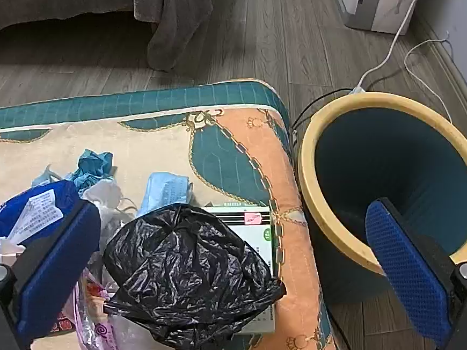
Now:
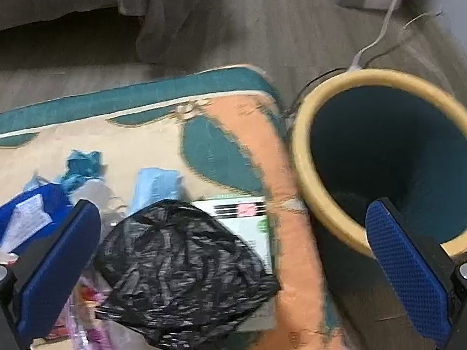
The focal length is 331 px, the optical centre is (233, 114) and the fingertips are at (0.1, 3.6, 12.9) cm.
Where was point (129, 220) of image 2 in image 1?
[139, 221]
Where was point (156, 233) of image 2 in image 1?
[167, 234]
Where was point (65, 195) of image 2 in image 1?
[76, 192]
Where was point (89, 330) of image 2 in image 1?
[96, 324]
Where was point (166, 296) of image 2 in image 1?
[174, 294]
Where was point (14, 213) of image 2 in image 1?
[26, 206]
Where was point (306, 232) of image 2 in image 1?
[307, 243]
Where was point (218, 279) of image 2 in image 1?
[224, 281]
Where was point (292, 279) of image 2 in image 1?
[292, 287]
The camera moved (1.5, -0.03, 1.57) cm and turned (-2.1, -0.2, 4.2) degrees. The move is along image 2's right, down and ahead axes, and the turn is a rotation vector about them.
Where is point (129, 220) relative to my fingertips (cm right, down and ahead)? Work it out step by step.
Match in image 1: (139, 221)
Lens distortion: too large to triangulate
Depth ≈ 27.1 cm
Right of the camera ≈ -9.2 cm
Down from the camera ≈ 9.4 cm
From the fingertips = (right, down, depth) - fingertips = (-9.2, 9.4, 27.1) - (0.1, 3.6, 12.9) = (-9.3, 5.8, 14.2) cm
If I closed now, would that point be between the fingertips? no
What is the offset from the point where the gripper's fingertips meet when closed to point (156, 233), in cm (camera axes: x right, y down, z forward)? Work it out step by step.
Match in image 1: (167, 234)
Lens distortion: too large to triangulate
Depth ≈ 25.8 cm
Right of the camera ≈ -6.4 cm
Down from the camera ≈ 9.9 cm
From the fingertips = (right, down, depth) - fingertips = (-6.4, 9.9, 25.8) - (0.1, 3.6, 12.9) = (-6.5, 6.3, 12.9) cm
If I closed now, would that point be between the fingertips? no
